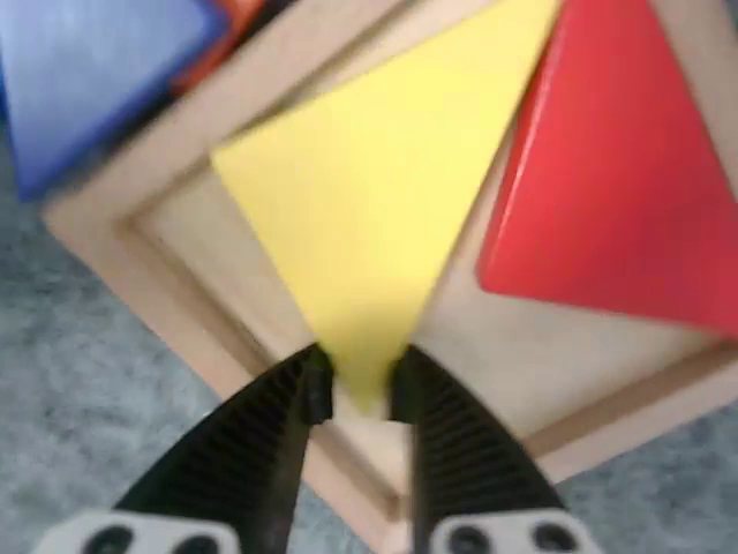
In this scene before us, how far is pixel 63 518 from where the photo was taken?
148 mm

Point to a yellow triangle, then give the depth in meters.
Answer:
(381,196), 0.112 meters

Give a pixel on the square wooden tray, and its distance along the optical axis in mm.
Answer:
[138, 268], 117 mm

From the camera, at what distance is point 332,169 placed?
0.110 meters

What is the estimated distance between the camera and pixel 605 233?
11.3cm

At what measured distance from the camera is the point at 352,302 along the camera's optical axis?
0.119m

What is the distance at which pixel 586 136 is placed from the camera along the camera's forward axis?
106mm

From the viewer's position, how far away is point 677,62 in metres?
0.100

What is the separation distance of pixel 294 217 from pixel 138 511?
0.062 m

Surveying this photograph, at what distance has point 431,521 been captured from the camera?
77 mm

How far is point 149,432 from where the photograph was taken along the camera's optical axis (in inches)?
5.32

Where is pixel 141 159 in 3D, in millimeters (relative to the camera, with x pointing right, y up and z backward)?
(-46, 23, -109)

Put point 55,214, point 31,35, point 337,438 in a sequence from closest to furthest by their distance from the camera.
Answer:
1. point 31,35
2. point 55,214
3. point 337,438

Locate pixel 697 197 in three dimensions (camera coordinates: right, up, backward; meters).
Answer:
(0.070, 0.015, -0.110)

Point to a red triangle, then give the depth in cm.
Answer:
(611, 185), 10.9 cm

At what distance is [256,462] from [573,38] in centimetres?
9.6

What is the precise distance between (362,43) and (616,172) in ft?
0.190

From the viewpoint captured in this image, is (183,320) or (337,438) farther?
(337,438)

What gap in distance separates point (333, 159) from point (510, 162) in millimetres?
38

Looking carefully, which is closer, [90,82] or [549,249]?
[90,82]
